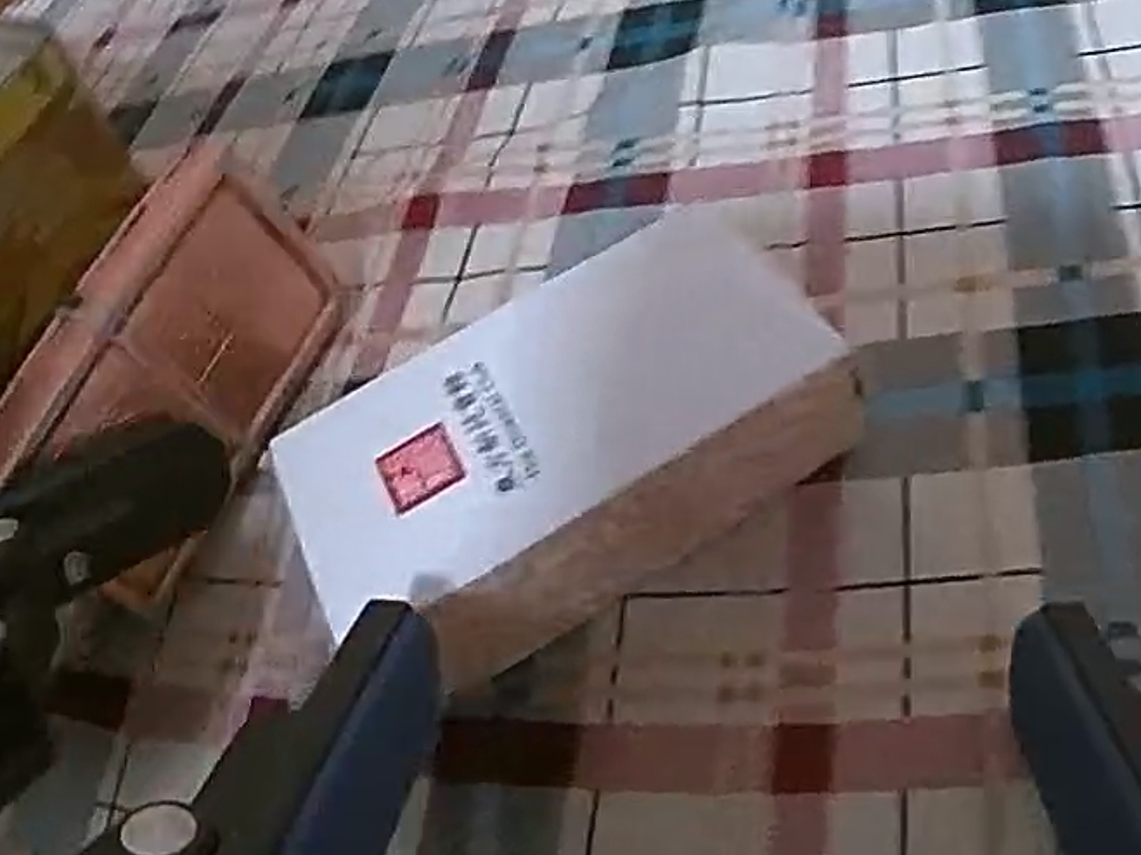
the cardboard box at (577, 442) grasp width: 4.3cm.
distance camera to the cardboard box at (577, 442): 13.4cm.
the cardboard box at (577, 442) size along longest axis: 7.5cm.
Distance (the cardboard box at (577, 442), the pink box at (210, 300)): 7.7cm.
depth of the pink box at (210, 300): 16.5cm.
